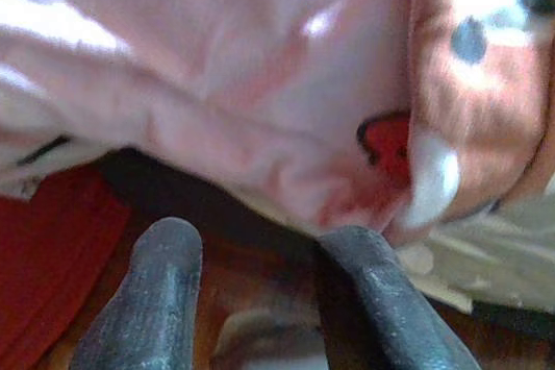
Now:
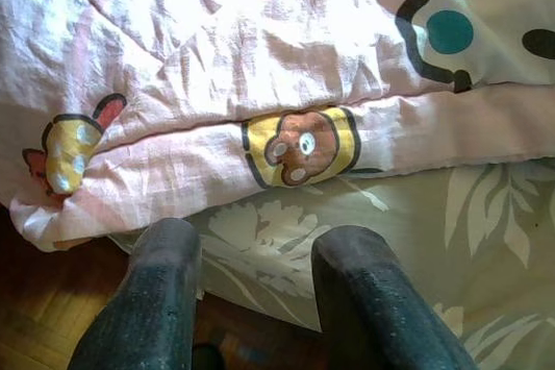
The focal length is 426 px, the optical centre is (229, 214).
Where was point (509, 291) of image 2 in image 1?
out of view
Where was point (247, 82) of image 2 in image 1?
out of view
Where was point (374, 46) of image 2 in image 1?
out of view
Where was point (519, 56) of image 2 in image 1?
out of view
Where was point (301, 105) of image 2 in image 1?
out of view
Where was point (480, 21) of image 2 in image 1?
out of view
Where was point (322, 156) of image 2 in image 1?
out of view
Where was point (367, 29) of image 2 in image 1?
out of view
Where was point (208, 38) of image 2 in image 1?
out of view
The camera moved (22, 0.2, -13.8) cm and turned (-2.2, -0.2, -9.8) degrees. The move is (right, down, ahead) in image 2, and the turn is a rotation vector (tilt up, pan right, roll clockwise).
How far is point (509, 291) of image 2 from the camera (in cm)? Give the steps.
Same point in image 1: out of view, so can't triangulate
Depth by eye: about 29.0 cm
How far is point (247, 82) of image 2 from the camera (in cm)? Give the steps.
Same point in image 1: out of view, so can't triangulate
Depth by eye: about 26.5 cm
